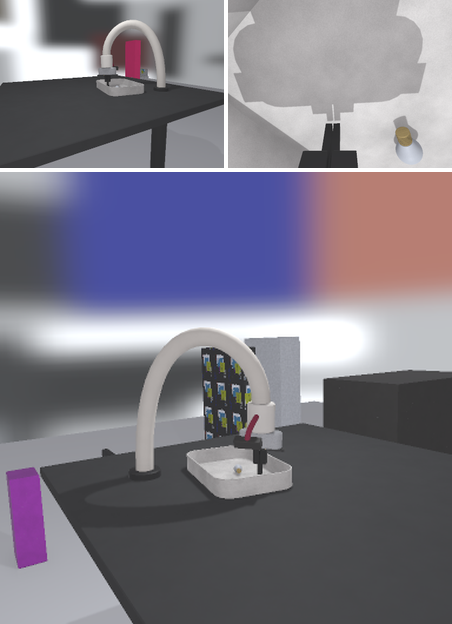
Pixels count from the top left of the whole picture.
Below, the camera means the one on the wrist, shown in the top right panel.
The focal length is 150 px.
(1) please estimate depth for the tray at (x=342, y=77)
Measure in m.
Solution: Around 0.114 m.
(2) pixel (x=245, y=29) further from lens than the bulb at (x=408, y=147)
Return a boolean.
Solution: False
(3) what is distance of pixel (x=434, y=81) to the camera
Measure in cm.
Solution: Its depth is about 11.8 cm.
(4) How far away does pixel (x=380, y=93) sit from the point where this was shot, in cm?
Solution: It's roughly 12.2 cm from the lens.
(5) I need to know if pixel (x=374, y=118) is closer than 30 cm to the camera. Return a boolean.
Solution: True
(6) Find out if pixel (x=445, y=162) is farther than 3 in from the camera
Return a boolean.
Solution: True
